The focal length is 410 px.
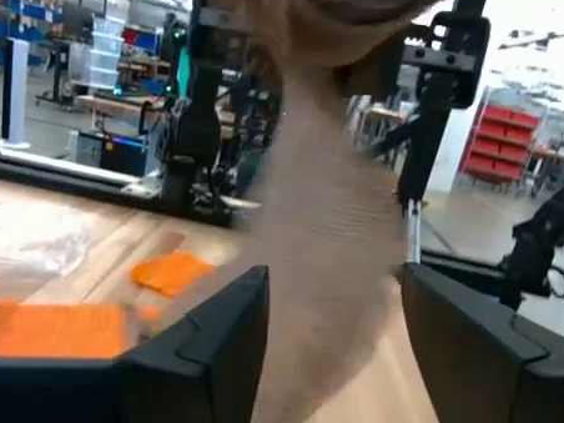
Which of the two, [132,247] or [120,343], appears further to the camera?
[132,247]

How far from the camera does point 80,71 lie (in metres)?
3.650

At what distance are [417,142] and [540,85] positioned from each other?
5124 millimetres

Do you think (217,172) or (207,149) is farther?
(217,172)

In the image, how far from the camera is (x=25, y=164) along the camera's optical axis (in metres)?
0.711

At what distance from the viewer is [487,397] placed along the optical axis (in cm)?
6.5

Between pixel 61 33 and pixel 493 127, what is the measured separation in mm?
4922

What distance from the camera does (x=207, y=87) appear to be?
58.4 cm

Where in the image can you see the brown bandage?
(328, 222)

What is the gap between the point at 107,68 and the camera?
367.1 cm

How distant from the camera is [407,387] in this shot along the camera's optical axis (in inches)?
14.50

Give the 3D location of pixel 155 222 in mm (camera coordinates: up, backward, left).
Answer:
(-17, -624, 193)

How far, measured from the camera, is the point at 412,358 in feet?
1.366

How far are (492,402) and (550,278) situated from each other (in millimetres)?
751

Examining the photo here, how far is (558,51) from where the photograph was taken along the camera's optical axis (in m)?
4.510

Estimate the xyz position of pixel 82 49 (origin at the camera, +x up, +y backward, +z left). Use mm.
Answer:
(1435, -3605, 1756)

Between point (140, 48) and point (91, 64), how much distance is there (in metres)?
0.689

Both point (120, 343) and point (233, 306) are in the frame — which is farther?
point (120, 343)
